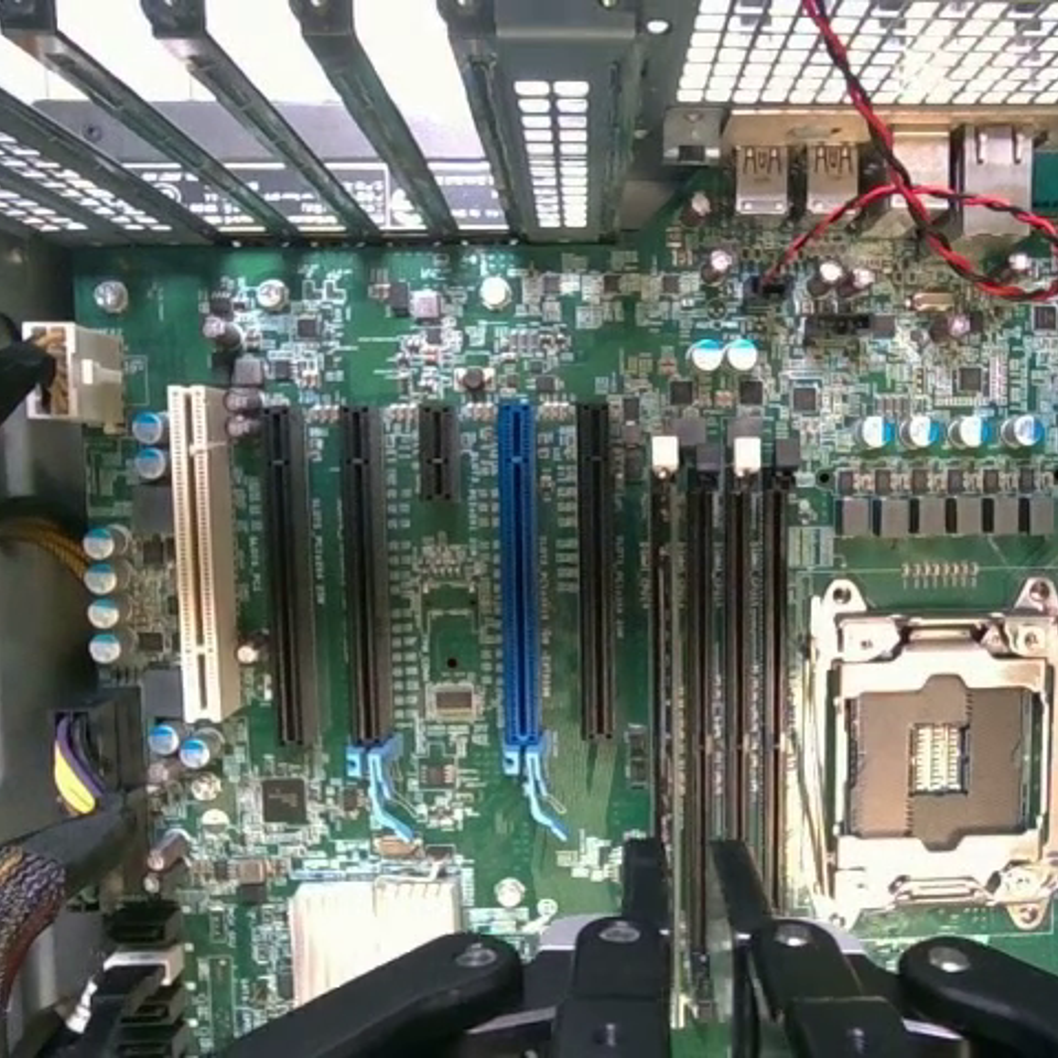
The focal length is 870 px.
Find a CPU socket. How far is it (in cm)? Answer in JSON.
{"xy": [946, 770], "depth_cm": 24.4}
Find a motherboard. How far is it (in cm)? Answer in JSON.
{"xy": [516, 560], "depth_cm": 23.1}
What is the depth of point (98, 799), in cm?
19.3
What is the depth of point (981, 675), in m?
0.24
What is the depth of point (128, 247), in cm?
22.6
